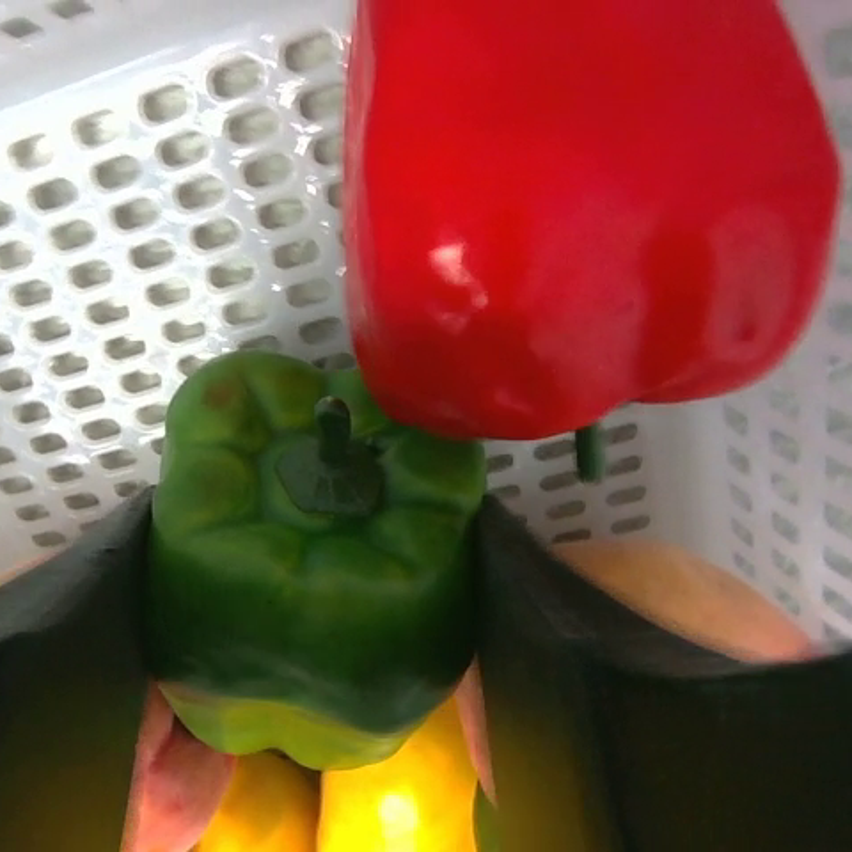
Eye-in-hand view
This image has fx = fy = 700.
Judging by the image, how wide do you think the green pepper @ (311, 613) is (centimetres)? 5.3cm
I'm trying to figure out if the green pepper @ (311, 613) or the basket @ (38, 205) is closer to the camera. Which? the green pepper
